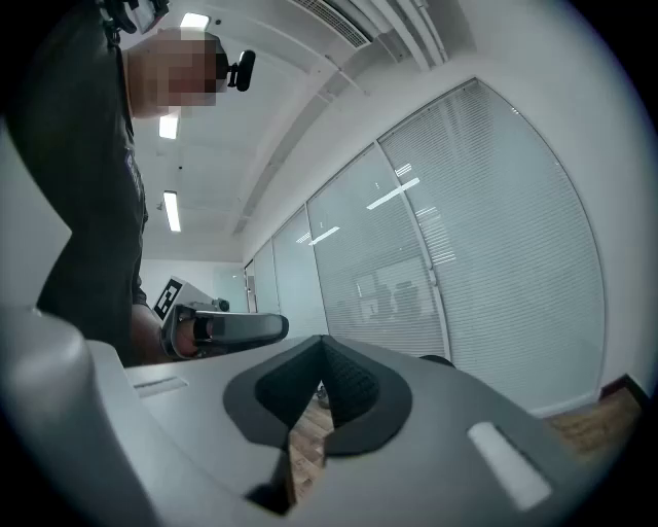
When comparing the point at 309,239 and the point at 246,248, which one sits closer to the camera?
the point at 309,239

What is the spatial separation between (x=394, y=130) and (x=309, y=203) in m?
1.239

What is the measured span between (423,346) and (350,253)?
96.5 cm

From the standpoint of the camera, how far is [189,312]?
149 millimetres

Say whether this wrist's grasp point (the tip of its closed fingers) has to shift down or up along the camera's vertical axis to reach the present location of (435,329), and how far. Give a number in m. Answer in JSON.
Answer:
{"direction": "down", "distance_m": 0.412}

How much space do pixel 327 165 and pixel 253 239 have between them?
8.213 ft

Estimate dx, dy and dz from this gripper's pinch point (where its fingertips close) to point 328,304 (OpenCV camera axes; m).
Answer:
(0.006, 0.409, 1.510)

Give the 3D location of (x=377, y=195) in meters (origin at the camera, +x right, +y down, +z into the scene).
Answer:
(0.417, -0.557, 1.227)

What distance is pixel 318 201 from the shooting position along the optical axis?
178.7cm

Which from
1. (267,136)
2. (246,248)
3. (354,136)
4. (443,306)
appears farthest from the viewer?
(246,248)

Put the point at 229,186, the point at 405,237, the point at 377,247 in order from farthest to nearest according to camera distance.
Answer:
1. the point at 229,186
2. the point at 377,247
3. the point at 405,237

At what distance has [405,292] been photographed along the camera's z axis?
1.046m

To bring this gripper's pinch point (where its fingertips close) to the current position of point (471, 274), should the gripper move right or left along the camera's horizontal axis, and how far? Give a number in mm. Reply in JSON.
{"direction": "right", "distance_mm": 870}

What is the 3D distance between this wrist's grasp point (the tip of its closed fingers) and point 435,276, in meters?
1.070

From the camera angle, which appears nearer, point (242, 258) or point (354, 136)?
point (354, 136)

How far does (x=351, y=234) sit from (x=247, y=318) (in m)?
1.342

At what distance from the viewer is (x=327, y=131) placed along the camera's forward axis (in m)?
1.663

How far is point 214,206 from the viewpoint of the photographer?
2931mm

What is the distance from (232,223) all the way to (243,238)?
547mm

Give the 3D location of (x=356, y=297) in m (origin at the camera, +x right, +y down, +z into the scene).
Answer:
(0.249, 0.335, 1.364)

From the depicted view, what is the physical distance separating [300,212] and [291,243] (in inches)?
18.02

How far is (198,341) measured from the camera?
14.7cm

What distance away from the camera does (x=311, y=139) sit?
1909mm

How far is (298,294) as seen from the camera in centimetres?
202.2

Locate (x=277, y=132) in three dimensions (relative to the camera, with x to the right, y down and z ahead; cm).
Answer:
(-73.0, -182.3, 177.5)

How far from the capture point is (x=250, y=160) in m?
2.243

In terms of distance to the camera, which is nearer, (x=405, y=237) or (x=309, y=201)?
(x=405, y=237)
